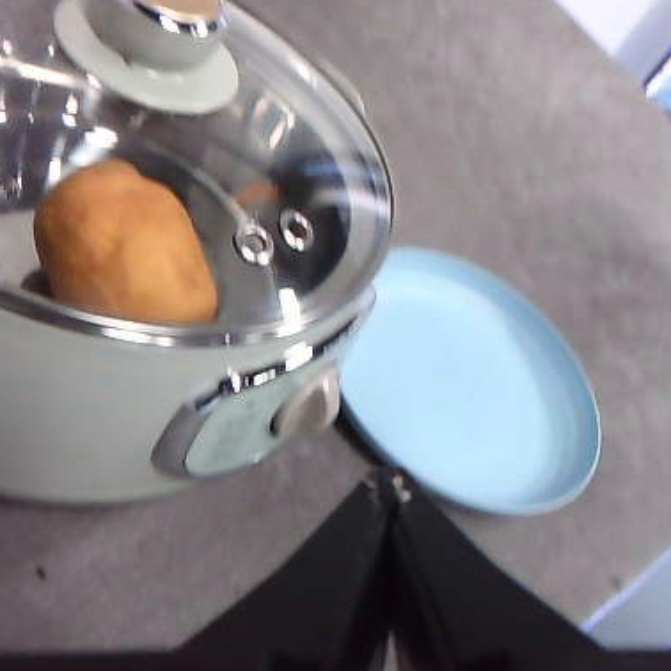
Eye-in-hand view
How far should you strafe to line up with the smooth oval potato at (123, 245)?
Left by 10.8 cm
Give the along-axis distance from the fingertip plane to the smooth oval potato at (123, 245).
About 20.7 cm
